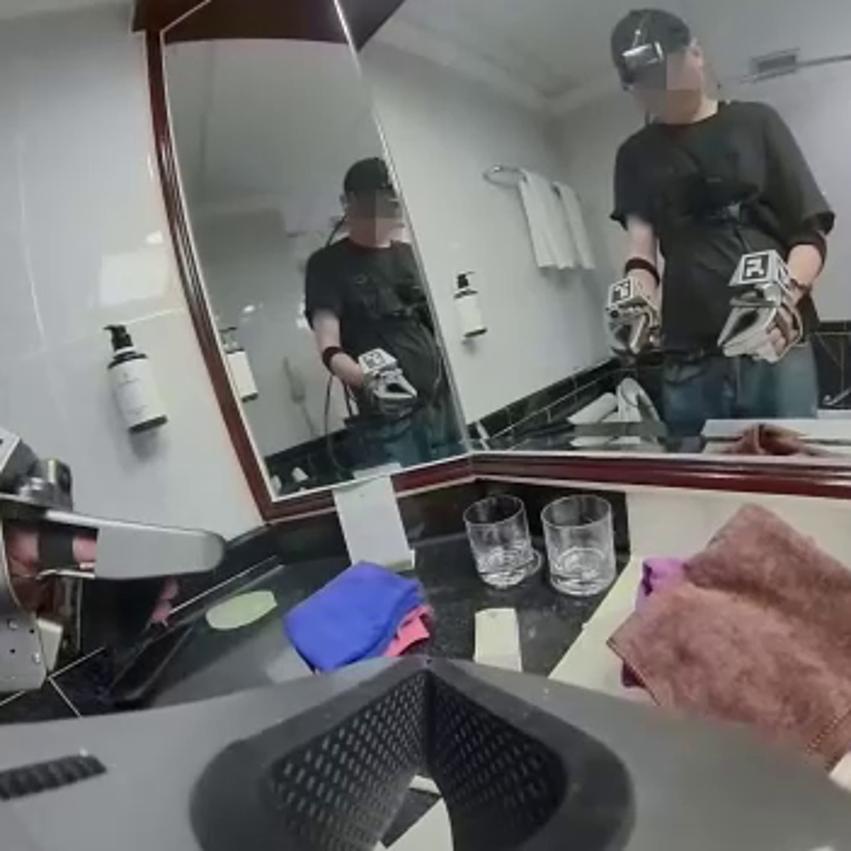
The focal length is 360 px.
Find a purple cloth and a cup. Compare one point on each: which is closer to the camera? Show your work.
Purple cloth: pixel (355, 617), depth ≈ 41.5 cm
Cup: pixel (580, 529), depth ≈ 36.6 cm
Depths: 36.6 < 41.5
Closer to the camera: cup
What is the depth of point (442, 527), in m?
0.60
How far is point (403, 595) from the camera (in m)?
0.41
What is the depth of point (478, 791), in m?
0.08
